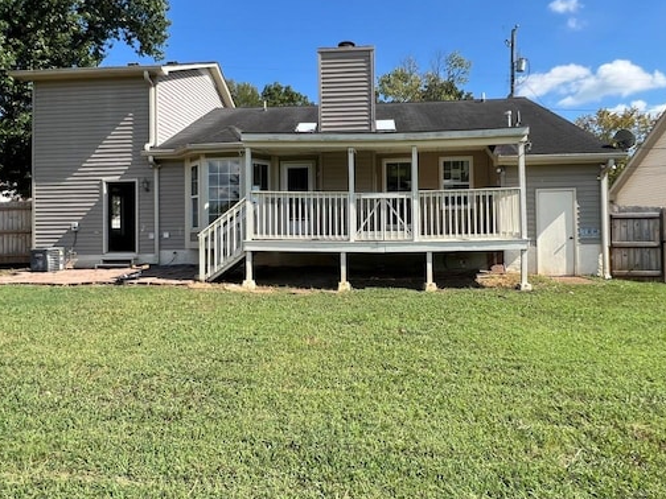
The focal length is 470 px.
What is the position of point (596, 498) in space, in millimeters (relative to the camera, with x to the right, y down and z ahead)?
(1463, 1379, 2633)

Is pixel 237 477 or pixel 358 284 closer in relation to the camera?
pixel 237 477

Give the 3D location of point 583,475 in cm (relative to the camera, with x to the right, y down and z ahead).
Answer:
(150, 136, 284)

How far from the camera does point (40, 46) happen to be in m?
15.7

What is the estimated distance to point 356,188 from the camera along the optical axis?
11.9 metres

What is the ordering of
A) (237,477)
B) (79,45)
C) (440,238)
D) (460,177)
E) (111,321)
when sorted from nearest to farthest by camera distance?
(237,477) < (111,321) < (440,238) < (460,177) < (79,45)

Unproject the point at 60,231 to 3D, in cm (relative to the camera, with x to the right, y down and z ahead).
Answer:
(-718, -48, 1248)

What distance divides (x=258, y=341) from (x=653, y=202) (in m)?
18.9

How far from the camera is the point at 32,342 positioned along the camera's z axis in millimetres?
5571

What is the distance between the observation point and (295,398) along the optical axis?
3960mm

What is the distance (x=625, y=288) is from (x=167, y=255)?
1041 centimetres

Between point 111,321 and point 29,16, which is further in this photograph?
point 29,16

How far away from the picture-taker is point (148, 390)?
13.7 feet

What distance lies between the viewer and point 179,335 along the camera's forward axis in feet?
19.2

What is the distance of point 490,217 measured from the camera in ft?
31.1

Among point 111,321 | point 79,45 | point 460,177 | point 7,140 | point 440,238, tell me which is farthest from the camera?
point 79,45

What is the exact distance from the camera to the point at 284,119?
13465 mm

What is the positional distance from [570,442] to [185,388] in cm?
306

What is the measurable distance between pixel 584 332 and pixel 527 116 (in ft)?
28.6

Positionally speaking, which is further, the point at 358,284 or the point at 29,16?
the point at 29,16

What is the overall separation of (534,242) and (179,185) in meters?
8.87

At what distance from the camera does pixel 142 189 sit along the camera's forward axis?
478 inches

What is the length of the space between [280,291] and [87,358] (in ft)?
14.4
